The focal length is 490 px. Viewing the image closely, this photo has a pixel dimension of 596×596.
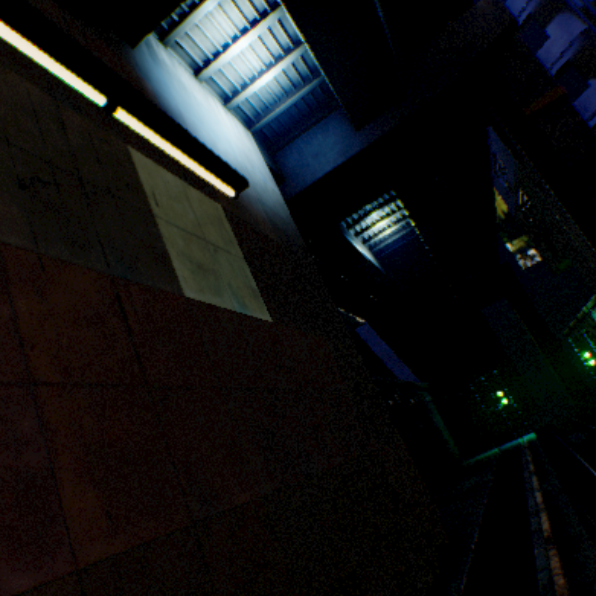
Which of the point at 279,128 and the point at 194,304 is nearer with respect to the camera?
the point at 194,304

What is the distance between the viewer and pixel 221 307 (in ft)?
26.6

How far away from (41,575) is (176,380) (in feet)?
9.19

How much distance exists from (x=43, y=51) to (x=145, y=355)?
3.19 m

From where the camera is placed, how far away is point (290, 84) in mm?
17559

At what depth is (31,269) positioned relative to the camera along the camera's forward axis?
15.3 feet

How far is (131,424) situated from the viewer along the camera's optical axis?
476cm

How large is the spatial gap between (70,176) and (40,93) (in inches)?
56.0

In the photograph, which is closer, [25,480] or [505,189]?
[25,480]

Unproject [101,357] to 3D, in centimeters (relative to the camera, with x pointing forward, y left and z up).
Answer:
(488, 204, -62)

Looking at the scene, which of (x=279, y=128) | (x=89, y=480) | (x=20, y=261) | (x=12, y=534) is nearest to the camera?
(x=12, y=534)

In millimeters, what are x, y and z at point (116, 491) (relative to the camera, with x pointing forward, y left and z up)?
(4154, 1619, -1716)

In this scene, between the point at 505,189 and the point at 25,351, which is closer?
the point at 25,351

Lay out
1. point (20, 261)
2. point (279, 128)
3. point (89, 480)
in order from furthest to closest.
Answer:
point (279, 128) > point (20, 261) > point (89, 480)

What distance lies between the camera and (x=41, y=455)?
3691 millimetres

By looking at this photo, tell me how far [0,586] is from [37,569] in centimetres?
28

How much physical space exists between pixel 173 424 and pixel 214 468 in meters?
0.76

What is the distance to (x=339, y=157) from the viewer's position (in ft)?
62.8

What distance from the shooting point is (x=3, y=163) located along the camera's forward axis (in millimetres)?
5125

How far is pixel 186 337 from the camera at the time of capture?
21.6 feet

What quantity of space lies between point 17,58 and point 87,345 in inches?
174

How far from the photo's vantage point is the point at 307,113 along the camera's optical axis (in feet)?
64.0

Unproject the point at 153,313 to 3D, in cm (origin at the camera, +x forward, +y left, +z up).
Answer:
(617, 189, -20)
